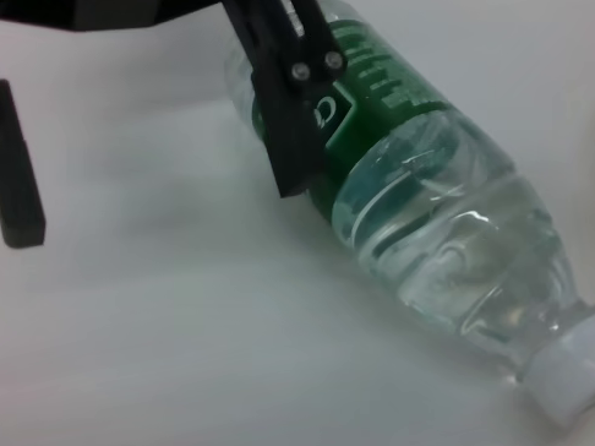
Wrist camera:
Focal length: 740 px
<question>Could you check which is nearer to the camera, the spot at pixel column 579, row 408 or the spot at pixel column 123, row 156?</question>
<answer>spot at pixel column 579, row 408</answer>
<question>Could you check which is nearer to the camera, the spot at pixel column 538, row 49 or the spot at pixel column 536, row 420?</question>
<answer>spot at pixel column 536, row 420</answer>
<question>Could you check which is nearer to the camera, the spot at pixel column 516, row 188 or the spot at pixel column 152, row 130?</question>
<answer>spot at pixel column 516, row 188</answer>
<question>The spot at pixel column 487, row 249 is how far from the camera? Use centimetres.</question>
<answer>22.0</answer>
<question>Estimate the real-world distance between the spot at pixel column 516, row 188 and the spot at pixel column 538, row 49. Use centimetres.</question>
<answer>14.4</answer>
